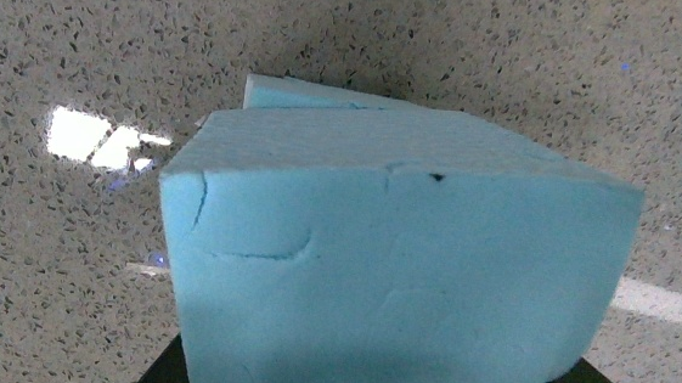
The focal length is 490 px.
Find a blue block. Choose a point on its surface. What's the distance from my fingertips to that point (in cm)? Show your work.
Where the fingertips would meet: at (358, 287), depth ≈ 10.2 cm
Blue block: at (389, 274), depth ≈ 6.1 cm
Forward = object depth - fingertip depth = 6.1 - 10.2 = -4.1 cm
Right of the fingertips ≈ 0.0 cm
Down from the fingertips ≈ -0.9 cm
Straight-line distance = √(forward² + right² + down²) = √((-4.1)² + 0.0² + (-0.9)²) = 4.2 cm
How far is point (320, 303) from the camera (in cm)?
6.2
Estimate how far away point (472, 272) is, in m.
0.062
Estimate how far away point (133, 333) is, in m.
0.187
